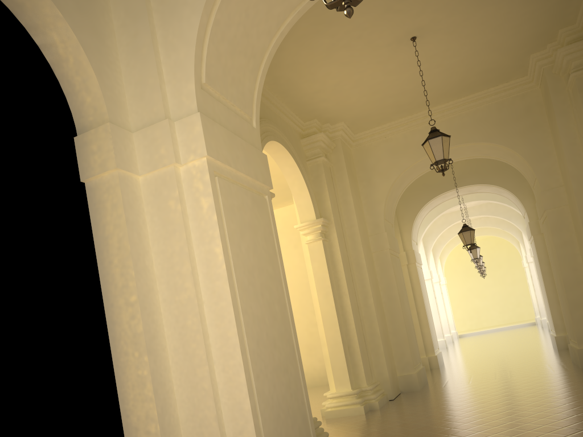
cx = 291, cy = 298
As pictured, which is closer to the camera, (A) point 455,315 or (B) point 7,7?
(B) point 7,7

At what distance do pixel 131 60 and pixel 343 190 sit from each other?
25.0ft

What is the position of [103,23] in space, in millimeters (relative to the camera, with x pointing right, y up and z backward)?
(-1808, 2651, -4804)

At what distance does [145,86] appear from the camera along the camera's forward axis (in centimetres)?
479

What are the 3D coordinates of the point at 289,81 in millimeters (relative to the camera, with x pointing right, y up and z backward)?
(-38, 4116, -9481)

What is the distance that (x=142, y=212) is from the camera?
475 cm

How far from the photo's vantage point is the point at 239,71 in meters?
5.46

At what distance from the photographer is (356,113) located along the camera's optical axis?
1143 cm

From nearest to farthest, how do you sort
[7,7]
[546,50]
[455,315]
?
[7,7]
[546,50]
[455,315]

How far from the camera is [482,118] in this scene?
11.7m

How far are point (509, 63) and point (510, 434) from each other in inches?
311

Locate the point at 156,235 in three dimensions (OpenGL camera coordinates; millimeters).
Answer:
(-1276, 589, -4725)

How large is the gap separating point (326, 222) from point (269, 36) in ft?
18.3

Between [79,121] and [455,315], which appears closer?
[79,121]

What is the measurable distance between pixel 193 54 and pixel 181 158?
986 millimetres

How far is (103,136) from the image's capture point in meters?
4.54

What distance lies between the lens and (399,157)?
1242cm

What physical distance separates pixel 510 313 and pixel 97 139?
118 feet

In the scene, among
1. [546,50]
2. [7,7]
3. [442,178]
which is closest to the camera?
[7,7]

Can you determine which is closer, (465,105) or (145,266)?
(145,266)

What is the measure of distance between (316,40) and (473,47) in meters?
3.31

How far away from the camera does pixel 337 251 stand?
36.6 ft

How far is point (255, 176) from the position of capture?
553 cm
